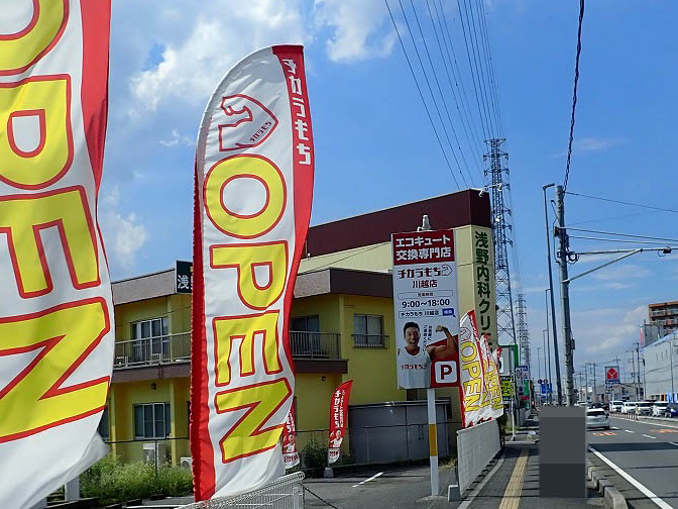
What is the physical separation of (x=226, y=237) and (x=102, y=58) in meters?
2.00

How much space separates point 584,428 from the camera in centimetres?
1868

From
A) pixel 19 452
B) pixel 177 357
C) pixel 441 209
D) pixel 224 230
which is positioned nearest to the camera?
pixel 19 452

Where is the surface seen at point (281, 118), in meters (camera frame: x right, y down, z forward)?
(-0.40, -0.94, 6.16)

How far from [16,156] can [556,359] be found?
141 ft

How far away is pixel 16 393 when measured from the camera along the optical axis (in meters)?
3.08

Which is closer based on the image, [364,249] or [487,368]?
[487,368]

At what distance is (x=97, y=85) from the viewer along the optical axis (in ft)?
11.8

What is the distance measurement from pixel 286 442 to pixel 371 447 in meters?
25.1

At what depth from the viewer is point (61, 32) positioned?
3.51 m

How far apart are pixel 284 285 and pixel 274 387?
2.22 ft

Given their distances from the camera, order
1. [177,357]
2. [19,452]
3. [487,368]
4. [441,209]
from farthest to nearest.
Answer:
1. [441,209]
2. [177,357]
3. [487,368]
4. [19,452]

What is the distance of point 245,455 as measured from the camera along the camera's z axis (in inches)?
210

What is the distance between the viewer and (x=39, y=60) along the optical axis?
3.40 m

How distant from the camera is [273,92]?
617 centimetres

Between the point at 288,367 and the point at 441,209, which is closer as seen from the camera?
the point at 288,367

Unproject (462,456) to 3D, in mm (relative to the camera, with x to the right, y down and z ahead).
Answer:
(2753, 4503, 18740)

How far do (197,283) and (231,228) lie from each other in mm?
427

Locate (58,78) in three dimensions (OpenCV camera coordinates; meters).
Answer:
(-1.09, -0.68, 3.45)

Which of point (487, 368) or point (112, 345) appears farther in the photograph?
point (487, 368)

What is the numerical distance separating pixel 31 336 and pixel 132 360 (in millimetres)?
31107

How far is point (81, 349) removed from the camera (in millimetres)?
3327

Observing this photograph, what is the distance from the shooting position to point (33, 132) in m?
3.30
